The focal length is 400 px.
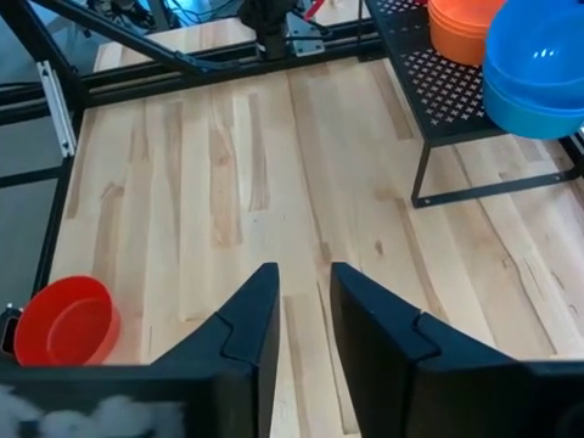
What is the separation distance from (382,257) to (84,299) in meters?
0.38

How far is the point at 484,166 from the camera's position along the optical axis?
0.55 meters

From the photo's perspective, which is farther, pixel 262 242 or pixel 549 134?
pixel 262 242

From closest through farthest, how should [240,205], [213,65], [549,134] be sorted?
1. [549,134]
2. [240,205]
3. [213,65]

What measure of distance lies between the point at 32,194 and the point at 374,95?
1.69 meters

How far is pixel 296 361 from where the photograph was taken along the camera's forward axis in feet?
1.45

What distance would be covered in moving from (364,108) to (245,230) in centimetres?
27.4

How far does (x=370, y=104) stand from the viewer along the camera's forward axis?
2.065 ft

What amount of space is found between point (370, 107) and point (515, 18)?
25.5 centimetres

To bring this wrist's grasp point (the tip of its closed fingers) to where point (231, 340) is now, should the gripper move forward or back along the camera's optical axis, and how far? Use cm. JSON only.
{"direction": "back", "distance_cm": 4.5}

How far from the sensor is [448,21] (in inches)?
16.75

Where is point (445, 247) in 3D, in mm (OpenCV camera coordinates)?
(188, 35, 493)

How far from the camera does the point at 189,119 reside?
2.156 feet

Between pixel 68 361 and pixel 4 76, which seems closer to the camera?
pixel 68 361

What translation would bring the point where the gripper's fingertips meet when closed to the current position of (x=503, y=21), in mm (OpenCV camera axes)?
(198, -209, 277)

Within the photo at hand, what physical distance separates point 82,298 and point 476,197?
0.52 meters

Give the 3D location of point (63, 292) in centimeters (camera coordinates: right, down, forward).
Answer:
(-28.4, 9.2, 48.0)

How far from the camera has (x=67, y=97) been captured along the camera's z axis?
665 mm

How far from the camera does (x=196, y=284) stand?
19.79 inches

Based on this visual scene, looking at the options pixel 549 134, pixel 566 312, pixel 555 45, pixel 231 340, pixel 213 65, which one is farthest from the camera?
pixel 213 65

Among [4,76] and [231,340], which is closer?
[231,340]

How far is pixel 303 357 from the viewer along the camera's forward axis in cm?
44.4

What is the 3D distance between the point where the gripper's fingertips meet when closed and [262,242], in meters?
0.42

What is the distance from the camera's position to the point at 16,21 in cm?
55.1

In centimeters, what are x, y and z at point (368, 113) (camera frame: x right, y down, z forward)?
(11.7, -16.3, 62.0)

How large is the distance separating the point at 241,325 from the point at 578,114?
0.39 meters

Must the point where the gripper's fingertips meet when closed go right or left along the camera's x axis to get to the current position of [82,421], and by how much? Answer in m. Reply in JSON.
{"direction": "left", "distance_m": 0.024}
